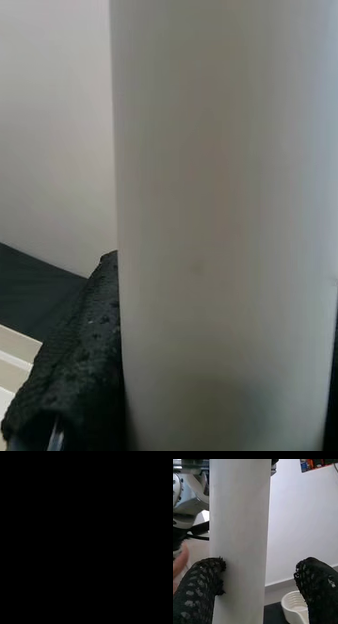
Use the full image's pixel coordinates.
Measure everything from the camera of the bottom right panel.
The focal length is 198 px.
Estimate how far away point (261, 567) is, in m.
0.115
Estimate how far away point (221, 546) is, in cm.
10.9
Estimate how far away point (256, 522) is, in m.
0.108
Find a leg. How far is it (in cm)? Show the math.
Position in the image: (241, 559)
Edge pixels: (209, 553), (266, 555)
Apparent size = sqrt((266 - 209)**2 + (555 - 553)**2) = 57 px
True size ~ 3.3 cm
Distance = focal length * true size / apparent size = 198 * 3.3 / 57 = 11.5 cm
